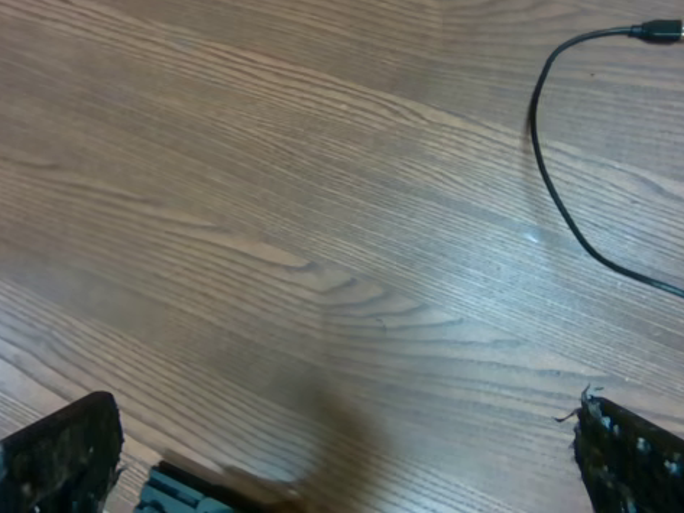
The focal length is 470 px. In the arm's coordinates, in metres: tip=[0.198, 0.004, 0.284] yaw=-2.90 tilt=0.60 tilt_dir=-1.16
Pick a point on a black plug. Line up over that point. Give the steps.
Black plug: at (660, 31)
Going straight down, the gripper lands at: (389, 344)
Gap right in the picture ≈ 0.221 m
Gap up in the picture ≈ 0.258 m
Picture right, in the arm's axes = (cos(yaw), sin(yaw)) = (cos(-2.90), sin(-2.90)) = (-0.971, -0.239)
Picture up, in the arm's axes = (-sin(yaw), cos(yaw)) = (0.239, -0.971)
Move = gap right × picture right + gap up × picture up = 0.221 × (-0.971, -0.239) + 0.258 × (0.239, -0.971) = (-0.153, -0.303) m
Goal = tip + move = (0.198, 0.004) + (-0.153, -0.303) = (0.045, -0.299) m
Distance to move = √((-0.153)² + (-0.303)²) = 0.339 m
Already lined up (within 0.02 m)? 0.339 ≥ 0.02, so no
